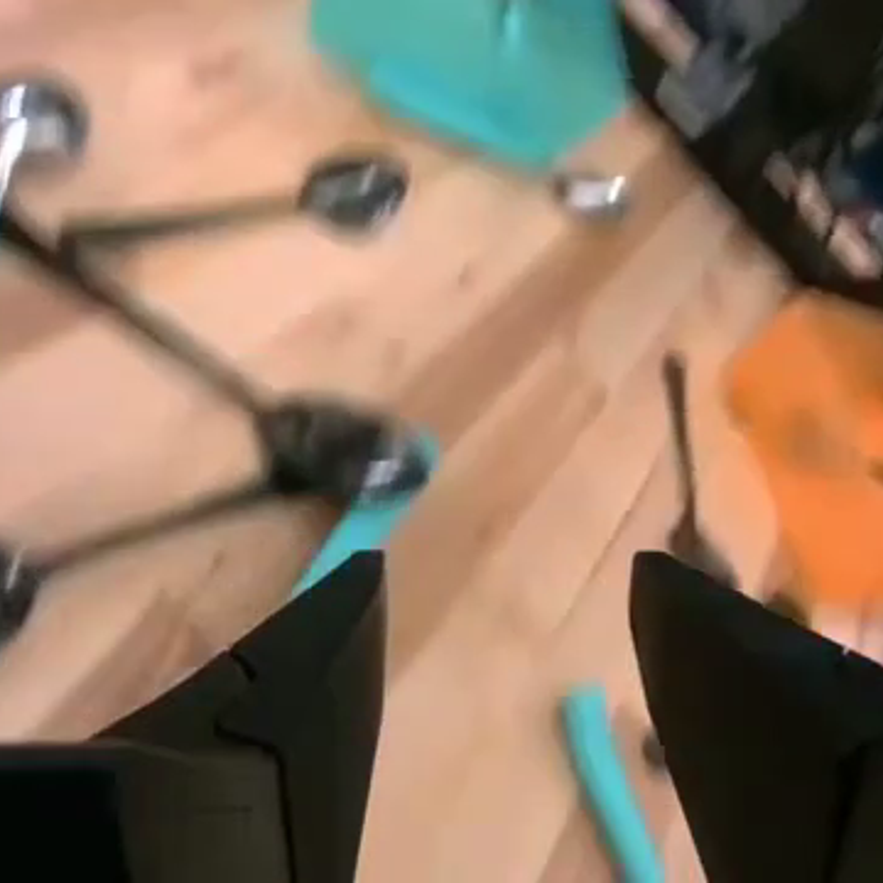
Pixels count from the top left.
1. Lateral shift needed to align the end effector with the black spoon @ (349,194)?
5.3 cm left
2. Teleop check — nudging the hand 60 cm forward, would it still be short of the black spoon @ (349,194)?
No
3. on the wrist cam picture how far up or down is the black spoon @ (349,194) from where the fingers aim
4.0 cm up
